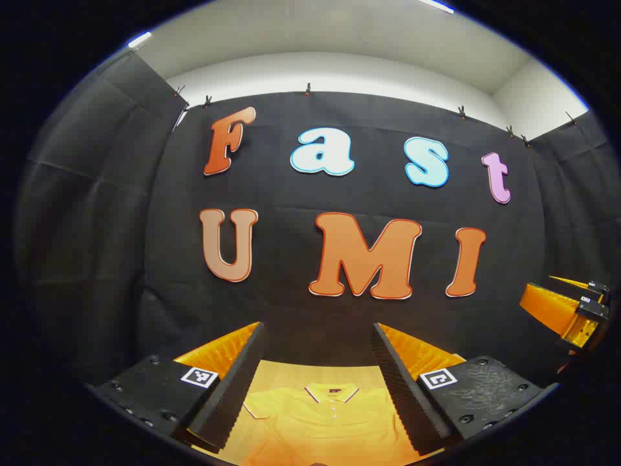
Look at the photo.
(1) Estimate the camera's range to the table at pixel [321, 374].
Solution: 0.627m
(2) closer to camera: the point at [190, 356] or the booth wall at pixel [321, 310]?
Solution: the point at [190, 356]
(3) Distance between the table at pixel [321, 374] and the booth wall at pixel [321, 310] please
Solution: 0.321m
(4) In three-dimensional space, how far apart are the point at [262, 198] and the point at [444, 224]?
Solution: 0.656m
